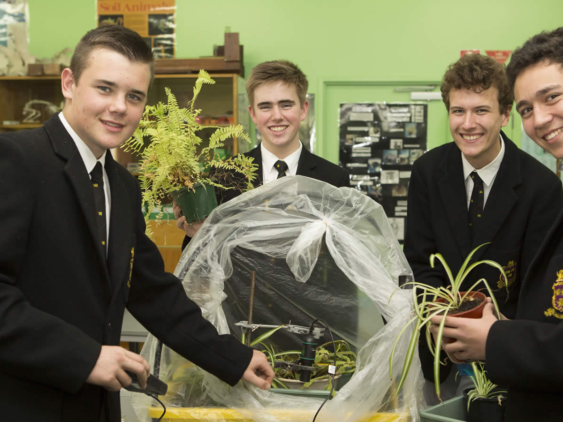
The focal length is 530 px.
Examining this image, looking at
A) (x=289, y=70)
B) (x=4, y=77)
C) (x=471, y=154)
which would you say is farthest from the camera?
(x=4, y=77)

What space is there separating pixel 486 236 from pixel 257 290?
0.71 metres

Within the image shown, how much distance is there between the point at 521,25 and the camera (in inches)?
149

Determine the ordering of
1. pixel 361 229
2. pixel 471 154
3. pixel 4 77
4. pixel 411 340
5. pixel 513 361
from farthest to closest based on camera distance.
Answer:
1. pixel 4 77
2. pixel 471 154
3. pixel 361 229
4. pixel 411 340
5. pixel 513 361

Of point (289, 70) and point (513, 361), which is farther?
point (289, 70)

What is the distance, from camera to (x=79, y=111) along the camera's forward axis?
3.49 ft

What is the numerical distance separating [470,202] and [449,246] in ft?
0.56

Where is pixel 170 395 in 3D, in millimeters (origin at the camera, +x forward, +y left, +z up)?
(1232, 259, -428)

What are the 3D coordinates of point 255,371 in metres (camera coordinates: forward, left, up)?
(1.24, 0.06, -0.38)

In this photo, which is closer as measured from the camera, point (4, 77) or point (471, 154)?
point (471, 154)

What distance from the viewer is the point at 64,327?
89cm

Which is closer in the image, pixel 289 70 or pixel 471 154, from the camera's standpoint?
pixel 471 154

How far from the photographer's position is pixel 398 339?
3.59 ft

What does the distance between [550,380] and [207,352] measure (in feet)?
2.33

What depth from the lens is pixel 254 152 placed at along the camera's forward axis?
203 centimetres

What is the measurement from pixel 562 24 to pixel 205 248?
3603mm

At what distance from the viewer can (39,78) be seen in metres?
3.79

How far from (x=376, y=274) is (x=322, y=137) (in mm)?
2844

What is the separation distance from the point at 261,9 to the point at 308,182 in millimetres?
2977

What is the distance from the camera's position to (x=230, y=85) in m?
3.66

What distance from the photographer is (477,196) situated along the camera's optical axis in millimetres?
1664

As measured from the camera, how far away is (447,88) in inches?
66.4

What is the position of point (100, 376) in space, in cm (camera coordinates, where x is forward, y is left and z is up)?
(89, 30, -28)
